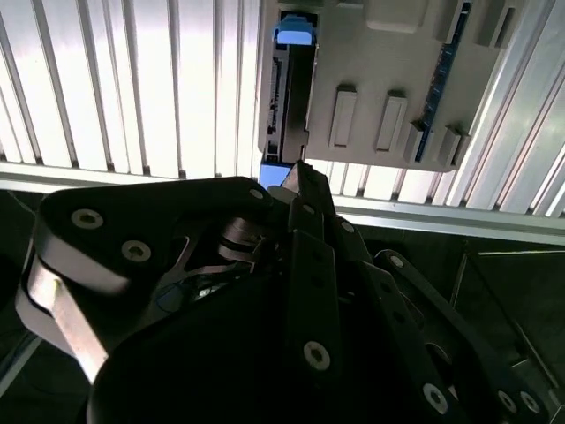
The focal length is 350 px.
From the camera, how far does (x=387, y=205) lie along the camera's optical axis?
0.393 meters

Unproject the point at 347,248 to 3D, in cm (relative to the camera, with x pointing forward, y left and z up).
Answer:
(11.2, -2.1, -1.2)

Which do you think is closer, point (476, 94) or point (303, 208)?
point (303, 208)

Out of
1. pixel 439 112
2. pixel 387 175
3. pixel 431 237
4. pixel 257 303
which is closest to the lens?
pixel 257 303

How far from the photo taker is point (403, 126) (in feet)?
1.103

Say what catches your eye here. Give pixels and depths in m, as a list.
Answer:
- grey fixture (380, 80): 0.316 m
- disk (288, 98): 0.187 m

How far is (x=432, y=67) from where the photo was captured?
1.015ft

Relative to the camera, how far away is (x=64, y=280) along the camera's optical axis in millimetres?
72

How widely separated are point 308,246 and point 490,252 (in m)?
1.378

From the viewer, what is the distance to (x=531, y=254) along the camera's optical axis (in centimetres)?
127.2

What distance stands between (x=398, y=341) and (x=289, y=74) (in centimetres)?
14.5

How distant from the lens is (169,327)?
65 mm

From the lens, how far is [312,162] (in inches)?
14.50

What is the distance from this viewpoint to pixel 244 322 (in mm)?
73

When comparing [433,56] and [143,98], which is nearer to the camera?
[433,56]

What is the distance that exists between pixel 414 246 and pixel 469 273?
22.0 cm

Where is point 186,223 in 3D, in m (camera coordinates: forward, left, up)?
(0.093, 0.025, -0.003)
